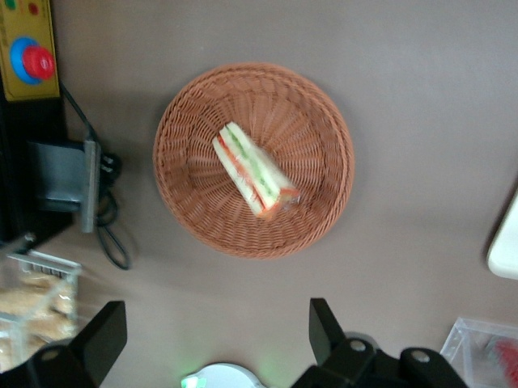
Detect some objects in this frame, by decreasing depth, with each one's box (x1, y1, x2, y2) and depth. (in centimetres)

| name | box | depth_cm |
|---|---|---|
| packaged bread | [28, 312, 76, 342] | 62.0 |
| packaged bread | [19, 271, 75, 314] | 61.1 |
| clear plastic container | [0, 251, 81, 372] | 60.6 |
| packaged bread | [0, 288, 49, 318] | 59.6 |
| clear plastic container | [440, 318, 518, 388] | 58.9 |
| brown wicker basket | [154, 63, 355, 259] | 46.1 |
| yellow emergency stop box | [0, 0, 60, 102] | 40.1 |
| wrapped sandwich | [213, 122, 299, 218] | 39.6 |

